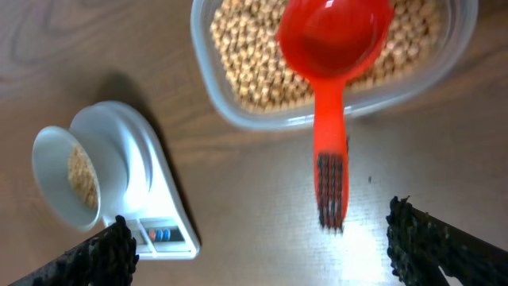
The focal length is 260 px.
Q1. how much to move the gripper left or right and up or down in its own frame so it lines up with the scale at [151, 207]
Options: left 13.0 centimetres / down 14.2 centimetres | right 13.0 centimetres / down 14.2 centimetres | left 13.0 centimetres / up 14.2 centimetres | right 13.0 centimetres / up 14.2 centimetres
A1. left 13.0 centimetres / down 14.2 centimetres

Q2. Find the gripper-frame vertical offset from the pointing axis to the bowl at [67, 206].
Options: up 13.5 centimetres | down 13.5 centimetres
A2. down 13.5 centimetres

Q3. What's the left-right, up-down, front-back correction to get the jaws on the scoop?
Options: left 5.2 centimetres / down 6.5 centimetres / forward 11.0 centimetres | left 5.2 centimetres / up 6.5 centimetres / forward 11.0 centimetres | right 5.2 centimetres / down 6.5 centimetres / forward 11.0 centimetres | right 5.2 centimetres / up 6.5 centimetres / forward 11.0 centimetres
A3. right 5.2 centimetres / up 6.5 centimetres / forward 11.0 centimetres

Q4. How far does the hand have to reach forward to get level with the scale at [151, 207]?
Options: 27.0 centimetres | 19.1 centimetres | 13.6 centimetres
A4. 19.1 centimetres

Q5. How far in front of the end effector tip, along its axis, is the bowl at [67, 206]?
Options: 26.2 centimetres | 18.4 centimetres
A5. 18.4 centimetres

